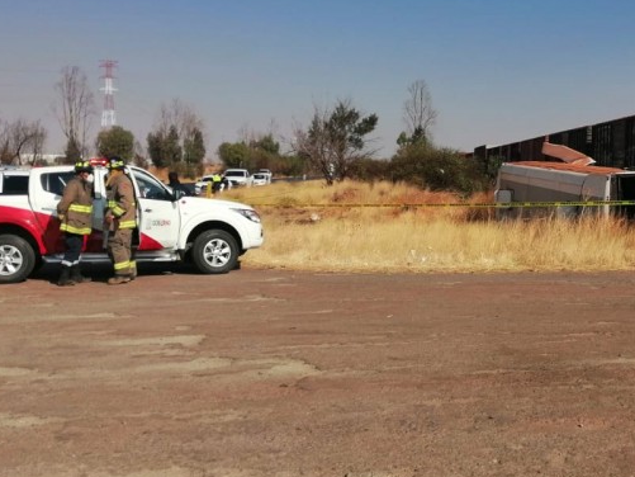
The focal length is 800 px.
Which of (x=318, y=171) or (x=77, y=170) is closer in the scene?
(x=77, y=170)

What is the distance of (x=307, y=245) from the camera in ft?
49.6

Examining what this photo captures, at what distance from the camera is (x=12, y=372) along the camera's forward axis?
20.9 ft

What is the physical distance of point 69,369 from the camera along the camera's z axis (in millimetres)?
6412

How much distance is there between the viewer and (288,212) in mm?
29989

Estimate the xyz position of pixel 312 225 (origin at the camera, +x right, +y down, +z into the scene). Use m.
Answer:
(-0.11, -0.32, 19.34)

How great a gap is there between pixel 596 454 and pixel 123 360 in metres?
3.93

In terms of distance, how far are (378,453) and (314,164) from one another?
4145cm

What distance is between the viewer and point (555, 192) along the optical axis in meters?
18.5

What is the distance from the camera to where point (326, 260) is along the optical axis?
13806mm

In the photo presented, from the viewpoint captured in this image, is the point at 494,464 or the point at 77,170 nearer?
the point at 494,464

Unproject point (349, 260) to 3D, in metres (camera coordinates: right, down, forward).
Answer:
(0.55, 0.38, 13.73)

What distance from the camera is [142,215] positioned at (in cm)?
1211

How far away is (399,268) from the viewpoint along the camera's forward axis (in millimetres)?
13081

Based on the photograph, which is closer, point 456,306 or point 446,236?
point 456,306

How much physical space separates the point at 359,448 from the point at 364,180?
38.2m

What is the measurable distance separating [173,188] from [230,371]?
22.1ft

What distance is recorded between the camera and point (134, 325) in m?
8.17

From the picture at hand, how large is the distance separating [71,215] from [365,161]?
33155mm

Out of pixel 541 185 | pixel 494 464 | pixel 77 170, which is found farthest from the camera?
pixel 541 185

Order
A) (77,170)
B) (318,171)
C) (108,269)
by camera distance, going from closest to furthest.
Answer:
(77,170) → (108,269) → (318,171)

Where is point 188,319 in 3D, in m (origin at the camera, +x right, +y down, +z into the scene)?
(-1.34, 0.84, 8.49)

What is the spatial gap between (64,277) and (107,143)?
60412 millimetres
